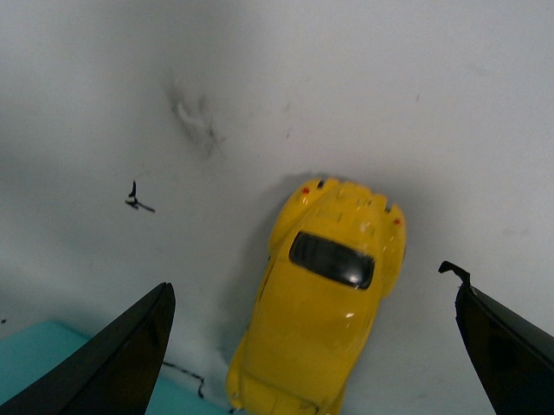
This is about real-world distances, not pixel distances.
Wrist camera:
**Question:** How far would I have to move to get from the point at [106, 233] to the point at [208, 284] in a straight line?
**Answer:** Roughly 54 mm in a straight line.

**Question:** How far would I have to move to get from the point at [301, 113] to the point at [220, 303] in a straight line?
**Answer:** Roughly 89 mm in a straight line.

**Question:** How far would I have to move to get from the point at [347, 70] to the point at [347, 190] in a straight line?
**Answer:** Roughly 43 mm in a straight line.

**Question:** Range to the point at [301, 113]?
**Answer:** About 128 mm from the camera.

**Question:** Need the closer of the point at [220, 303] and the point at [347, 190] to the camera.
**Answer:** The point at [347, 190] is closer to the camera.

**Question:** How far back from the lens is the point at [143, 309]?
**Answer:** That's 83 mm.

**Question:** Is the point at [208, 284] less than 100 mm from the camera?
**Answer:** No

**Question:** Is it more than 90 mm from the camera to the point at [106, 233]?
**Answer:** Yes

